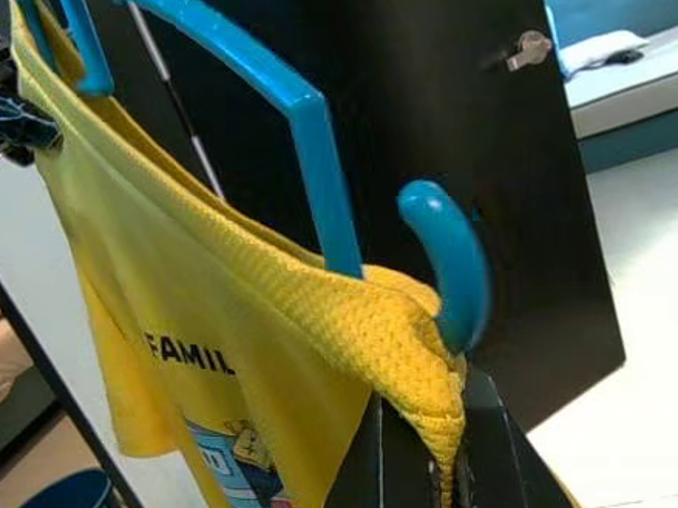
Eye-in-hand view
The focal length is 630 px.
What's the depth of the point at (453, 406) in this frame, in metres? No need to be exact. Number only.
0.07
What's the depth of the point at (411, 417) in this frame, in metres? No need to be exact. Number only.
0.07
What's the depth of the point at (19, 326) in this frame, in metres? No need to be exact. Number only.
1.08
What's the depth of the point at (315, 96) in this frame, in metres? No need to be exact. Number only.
0.09
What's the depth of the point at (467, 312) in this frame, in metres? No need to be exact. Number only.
0.08
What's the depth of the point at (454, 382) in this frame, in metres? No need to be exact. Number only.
0.08
